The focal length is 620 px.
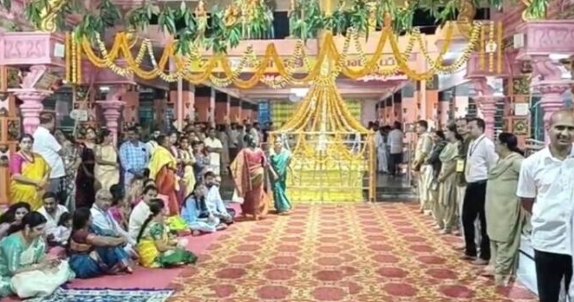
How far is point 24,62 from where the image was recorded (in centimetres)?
634

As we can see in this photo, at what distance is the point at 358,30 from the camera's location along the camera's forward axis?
5.88m

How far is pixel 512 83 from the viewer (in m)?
8.15

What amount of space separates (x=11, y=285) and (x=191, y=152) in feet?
13.6

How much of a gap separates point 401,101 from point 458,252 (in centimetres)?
1156

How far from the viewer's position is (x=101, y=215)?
5219mm

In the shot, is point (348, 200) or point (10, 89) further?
point (348, 200)

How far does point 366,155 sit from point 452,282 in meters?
5.51

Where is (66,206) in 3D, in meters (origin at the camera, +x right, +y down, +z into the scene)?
(-2.43, 0.62, 6.84)

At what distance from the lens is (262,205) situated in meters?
8.44

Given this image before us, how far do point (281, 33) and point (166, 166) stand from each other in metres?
7.41

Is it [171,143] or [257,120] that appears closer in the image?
[171,143]

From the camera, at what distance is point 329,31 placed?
20.7 ft

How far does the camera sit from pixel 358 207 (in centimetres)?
943

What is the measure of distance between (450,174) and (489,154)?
123cm

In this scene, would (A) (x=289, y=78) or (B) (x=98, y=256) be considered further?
(A) (x=289, y=78)

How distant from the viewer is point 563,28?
5.87 meters

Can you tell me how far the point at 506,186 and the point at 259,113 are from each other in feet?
71.8

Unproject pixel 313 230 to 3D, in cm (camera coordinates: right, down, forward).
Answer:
(31, 94, 738)

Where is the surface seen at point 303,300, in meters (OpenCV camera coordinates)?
(0.12, 1.05, 4.36)

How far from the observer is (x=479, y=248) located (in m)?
5.93

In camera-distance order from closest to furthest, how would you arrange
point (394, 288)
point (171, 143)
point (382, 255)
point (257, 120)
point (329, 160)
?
1. point (394, 288)
2. point (382, 255)
3. point (171, 143)
4. point (329, 160)
5. point (257, 120)

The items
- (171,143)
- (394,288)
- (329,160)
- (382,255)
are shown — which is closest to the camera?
(394,288)
